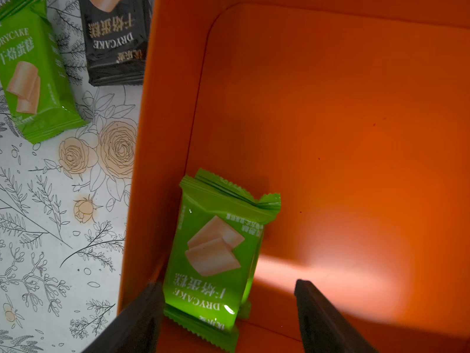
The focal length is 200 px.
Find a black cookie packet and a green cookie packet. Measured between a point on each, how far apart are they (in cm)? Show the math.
Black cookie packet: at (117, 21), depth ≈ 11.8 cm
Green cookie packet: at (223, 218), depth ≈ 10.1 cm
Offset in the image plane ≈ 12.4 cm
Depth offset = 11.8 - 10.1 = 1.7 cm
Distance = √(offset in the image plane² + depth offset²) = √(12.4² + 1.7²) = 12.5 cm
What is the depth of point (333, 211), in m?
0.121
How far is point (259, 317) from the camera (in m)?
0.136
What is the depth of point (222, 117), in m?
0.125
